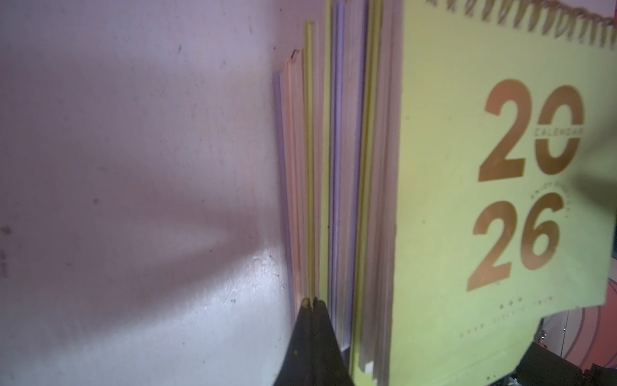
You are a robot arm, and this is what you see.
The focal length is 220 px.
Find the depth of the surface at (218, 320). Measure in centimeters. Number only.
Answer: 11.6
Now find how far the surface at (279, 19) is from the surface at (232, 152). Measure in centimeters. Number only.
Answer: 6.5
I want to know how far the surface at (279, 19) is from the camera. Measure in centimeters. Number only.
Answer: 10.5
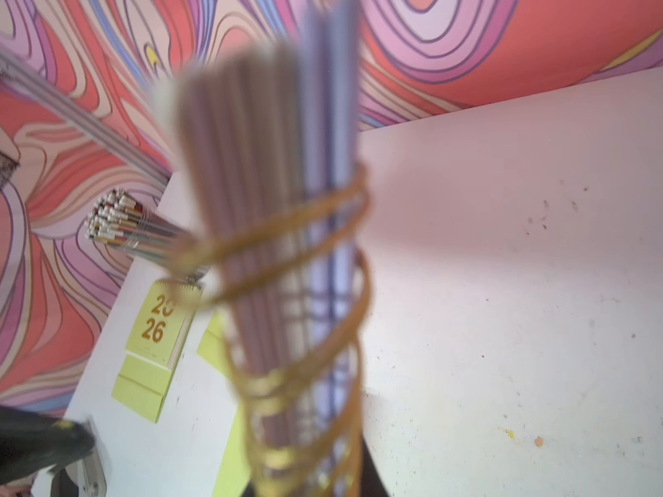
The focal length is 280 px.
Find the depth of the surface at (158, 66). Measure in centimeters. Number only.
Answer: 49.2
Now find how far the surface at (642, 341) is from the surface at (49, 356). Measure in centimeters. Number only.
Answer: 96.1
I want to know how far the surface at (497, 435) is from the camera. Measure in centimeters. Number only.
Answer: 26.3
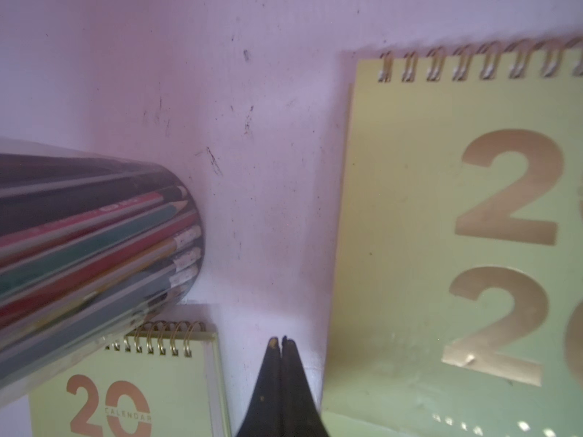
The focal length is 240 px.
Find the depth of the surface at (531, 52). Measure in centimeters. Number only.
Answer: 8.5
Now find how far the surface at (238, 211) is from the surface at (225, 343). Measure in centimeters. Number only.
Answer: 7.0
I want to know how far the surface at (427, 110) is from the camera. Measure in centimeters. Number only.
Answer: 9.2
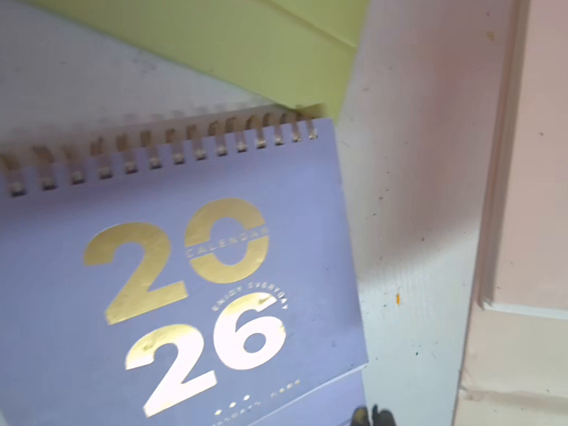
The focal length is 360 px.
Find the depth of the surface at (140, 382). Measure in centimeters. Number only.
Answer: 16.8
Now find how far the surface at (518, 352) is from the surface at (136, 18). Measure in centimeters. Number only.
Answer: 19.2
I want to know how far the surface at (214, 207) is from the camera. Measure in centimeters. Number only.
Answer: 16.5
